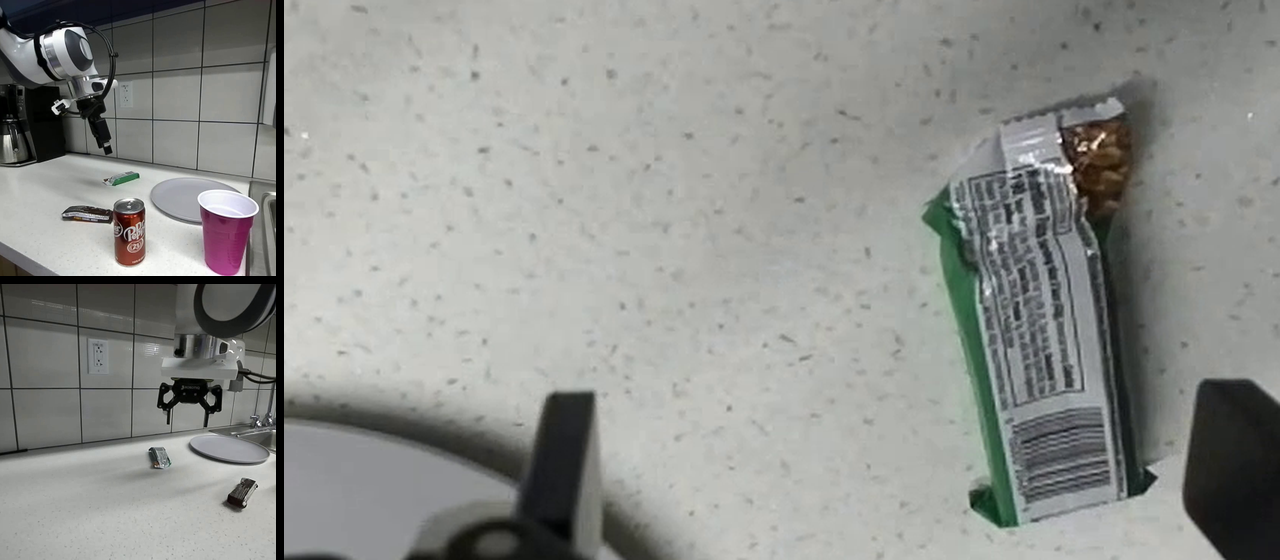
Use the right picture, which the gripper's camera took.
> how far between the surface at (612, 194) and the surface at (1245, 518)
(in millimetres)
About 182 millimetres, straight-line.
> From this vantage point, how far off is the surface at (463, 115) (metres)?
About 0.272 metres from the camera.
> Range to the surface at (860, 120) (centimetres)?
Estimated at 28.3 centimetres.
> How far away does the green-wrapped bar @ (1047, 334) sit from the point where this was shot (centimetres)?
Estimated at 29.5 centimetres.
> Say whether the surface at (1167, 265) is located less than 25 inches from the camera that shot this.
yes
